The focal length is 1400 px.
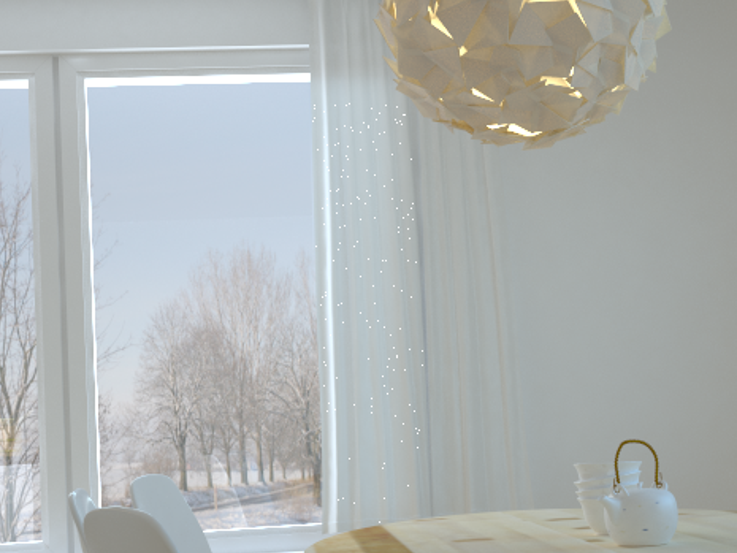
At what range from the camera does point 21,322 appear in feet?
17.5

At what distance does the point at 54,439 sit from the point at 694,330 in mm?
2464

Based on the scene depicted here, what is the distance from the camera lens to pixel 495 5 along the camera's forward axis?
2829 millimetres

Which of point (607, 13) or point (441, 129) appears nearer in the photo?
point (607, 13)

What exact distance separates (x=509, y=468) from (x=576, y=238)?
3.04 ft

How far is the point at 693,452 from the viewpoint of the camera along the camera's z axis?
534 centimetres

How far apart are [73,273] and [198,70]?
91cm

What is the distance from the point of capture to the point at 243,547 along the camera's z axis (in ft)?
17.2

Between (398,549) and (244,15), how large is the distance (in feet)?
9.60

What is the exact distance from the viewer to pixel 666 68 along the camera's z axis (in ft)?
18.0

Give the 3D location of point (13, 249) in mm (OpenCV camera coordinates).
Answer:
(-1328, -100, 5345)

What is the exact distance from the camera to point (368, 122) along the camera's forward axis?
532 cm

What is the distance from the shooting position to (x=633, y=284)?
17.7 ft

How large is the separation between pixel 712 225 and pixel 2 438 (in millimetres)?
2824

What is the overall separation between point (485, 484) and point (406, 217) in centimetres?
104

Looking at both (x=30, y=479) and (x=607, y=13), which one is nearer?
(x=607, y=13)

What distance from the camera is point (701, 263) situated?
5424mm

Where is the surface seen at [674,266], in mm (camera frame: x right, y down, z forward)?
(1192, -37, 5413)

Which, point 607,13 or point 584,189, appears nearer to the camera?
point 607,13

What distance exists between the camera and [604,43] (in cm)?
288

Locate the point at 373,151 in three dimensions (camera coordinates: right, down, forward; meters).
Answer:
(0.02, -0.47, 5.32)
